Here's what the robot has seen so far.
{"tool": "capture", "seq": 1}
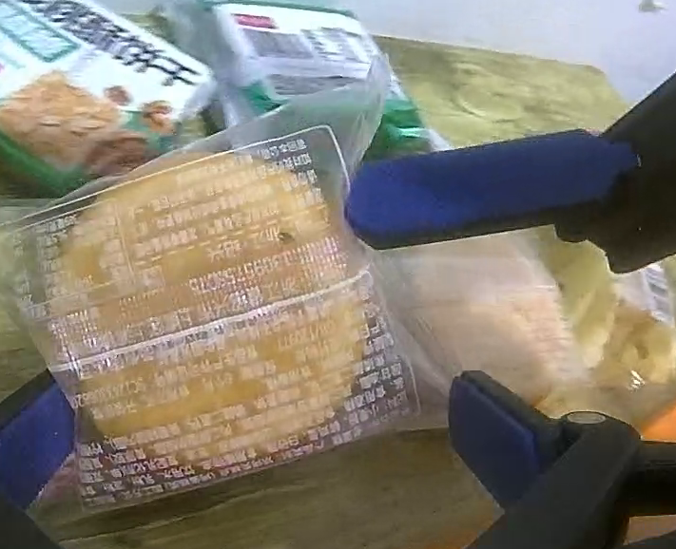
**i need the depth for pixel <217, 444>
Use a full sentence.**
Seen from the camera, pixel <217, 444> lies at a depth of 14.7 cm.

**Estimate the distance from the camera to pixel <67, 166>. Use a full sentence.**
Seen from the camera, pixel <67, 166> lies at a depth of 19.1 cm.

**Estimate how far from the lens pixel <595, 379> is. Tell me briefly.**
The picture puts pixel <595, 379> at a depth of 27.0 cm.

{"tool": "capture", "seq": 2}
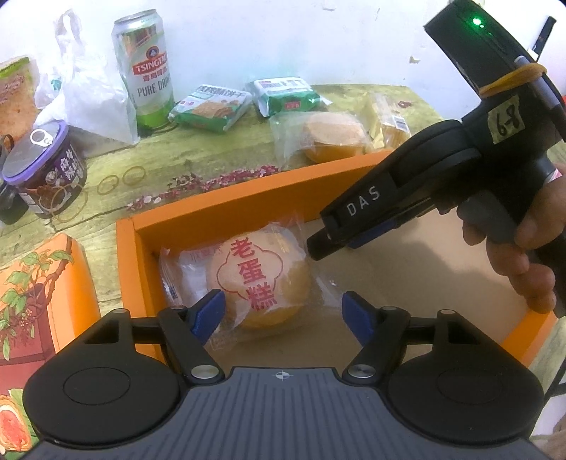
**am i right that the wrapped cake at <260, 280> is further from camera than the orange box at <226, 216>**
no

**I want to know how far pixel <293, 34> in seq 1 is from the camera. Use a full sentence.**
From where the picture was taken, pixel <293, 34> in seq 1 is about 27.8 cm away.

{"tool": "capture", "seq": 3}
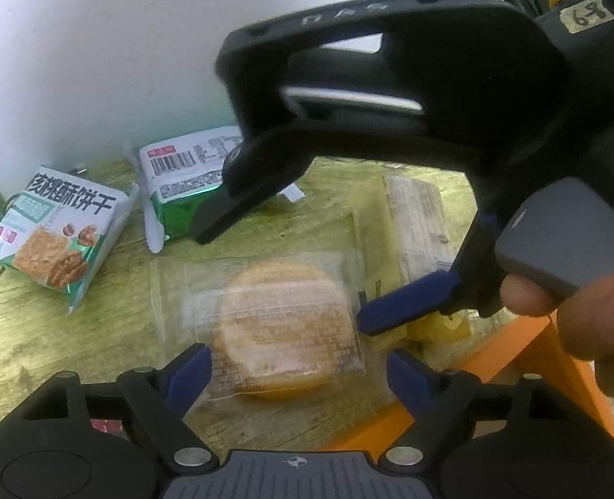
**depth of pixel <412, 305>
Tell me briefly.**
The distance from the camera to pixel <412, 305> is 16.5 cm.

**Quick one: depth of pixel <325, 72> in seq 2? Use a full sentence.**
By my estimate, pixel <325, 72> in seq 2 is 38.9 cm from the camera.

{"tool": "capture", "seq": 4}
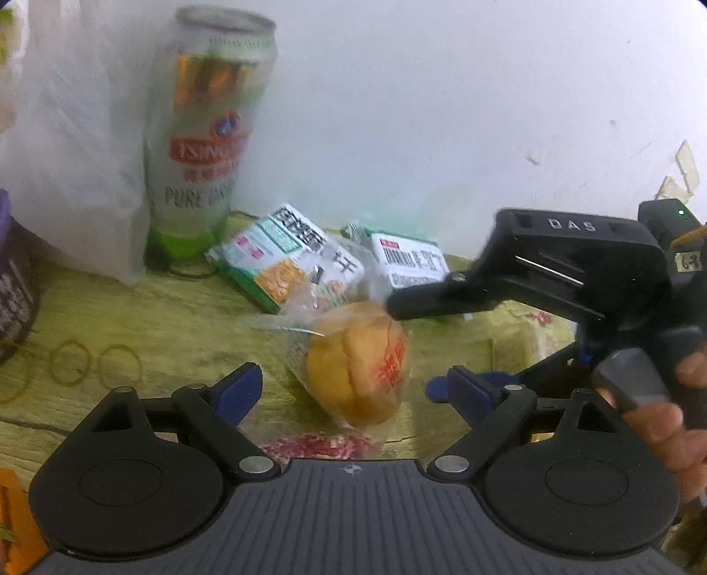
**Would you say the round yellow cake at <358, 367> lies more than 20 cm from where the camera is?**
no

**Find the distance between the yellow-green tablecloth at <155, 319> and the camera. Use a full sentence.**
In camera coordinates, the yellow-green tablecloth at <155, 319> has a depth of 18.2 cm.

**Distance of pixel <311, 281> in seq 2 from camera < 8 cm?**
no

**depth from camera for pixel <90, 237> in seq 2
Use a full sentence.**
Relative to the camera, pixel <90, 237> in seq 2 sits at a depth of 22.0 cm.

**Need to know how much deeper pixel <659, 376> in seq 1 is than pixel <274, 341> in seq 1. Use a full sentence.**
Pixel <659, 376> in seq 1 is farther from the camera than pixel <274, 341> in seq 1 by 12.8 cm.

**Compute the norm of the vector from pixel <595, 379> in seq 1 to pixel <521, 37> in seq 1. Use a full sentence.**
The actual distance between pixel <595, 379> in seq 1 and pixel <521, 37> in seq 1 is close to 24.1 cm.

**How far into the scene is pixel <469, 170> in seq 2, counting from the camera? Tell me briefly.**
Pixel <469, 170> in seq 2 sits 9.0 cm from the camera.

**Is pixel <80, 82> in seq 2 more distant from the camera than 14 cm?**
yes

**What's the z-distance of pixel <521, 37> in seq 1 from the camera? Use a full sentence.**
Pixel <521, 37> in seq 1 lies at roughly 41.9 cm from the camera.

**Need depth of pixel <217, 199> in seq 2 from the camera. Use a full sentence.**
The range from the camera to pixel <217, 199> in seq 2 is 18.9 cm.

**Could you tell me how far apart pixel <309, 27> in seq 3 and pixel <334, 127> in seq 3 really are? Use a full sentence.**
From pixel <309, 27> in seq 3 to pixel <334, 127> in seq 3 it is 2.7 cm.

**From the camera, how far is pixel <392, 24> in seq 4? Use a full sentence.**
The estimated depth of pixel <392, 24> in seq 4 from the camera is 15.4 cm.

